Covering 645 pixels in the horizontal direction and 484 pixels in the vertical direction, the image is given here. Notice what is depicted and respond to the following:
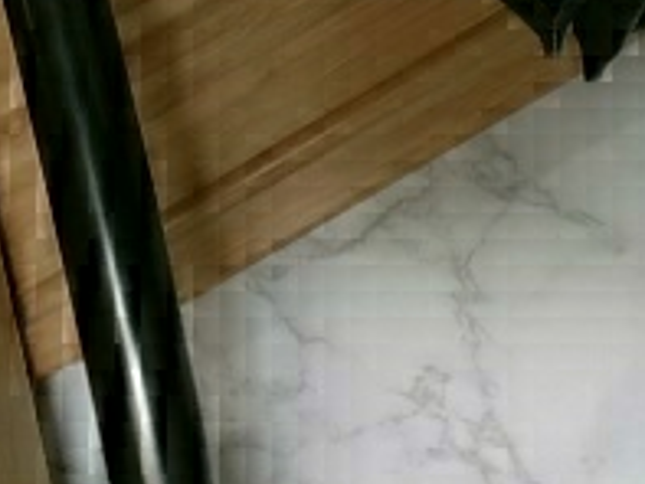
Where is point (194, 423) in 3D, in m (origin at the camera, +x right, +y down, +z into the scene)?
(-0.027, 0.038, 0.216)

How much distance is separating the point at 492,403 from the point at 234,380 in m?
0.076

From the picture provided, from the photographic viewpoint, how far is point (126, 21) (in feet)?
0.939

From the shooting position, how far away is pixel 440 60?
0.276 m

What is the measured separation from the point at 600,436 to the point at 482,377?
37 mm

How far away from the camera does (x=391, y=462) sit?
11.61 inches

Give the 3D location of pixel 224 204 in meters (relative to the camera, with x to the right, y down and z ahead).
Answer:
(-0.027, -0.011, 0.285)

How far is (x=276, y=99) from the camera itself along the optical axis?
28.3 cm

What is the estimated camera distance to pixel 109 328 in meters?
0.213

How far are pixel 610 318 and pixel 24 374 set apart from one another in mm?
163

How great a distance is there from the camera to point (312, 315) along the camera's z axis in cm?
29.7

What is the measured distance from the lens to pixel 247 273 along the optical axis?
11.83 inches

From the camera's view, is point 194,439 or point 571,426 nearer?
point 194,439

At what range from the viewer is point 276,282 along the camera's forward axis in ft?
0.982

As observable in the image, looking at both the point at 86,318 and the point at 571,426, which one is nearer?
the point at 86,318

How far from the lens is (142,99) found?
0.286 m

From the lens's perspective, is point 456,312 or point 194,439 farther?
point 456,312

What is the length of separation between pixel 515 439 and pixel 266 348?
0.077 meters

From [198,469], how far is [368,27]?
0.430 ft

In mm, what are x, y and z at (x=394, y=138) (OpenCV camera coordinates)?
(20, -28, 277)

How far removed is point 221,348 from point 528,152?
107mm
